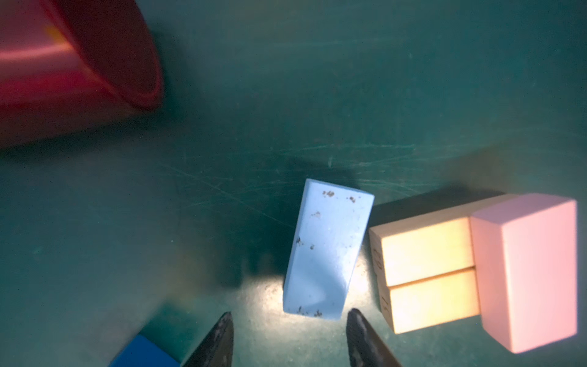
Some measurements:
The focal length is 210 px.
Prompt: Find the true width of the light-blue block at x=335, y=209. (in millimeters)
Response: approximately 29 millimeters

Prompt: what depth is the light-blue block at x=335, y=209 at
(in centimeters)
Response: approximately 8.7 centimeters

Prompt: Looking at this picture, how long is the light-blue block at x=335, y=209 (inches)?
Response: approximately 2.3 inches

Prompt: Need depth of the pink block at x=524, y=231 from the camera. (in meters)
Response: approximately 0.080 meters

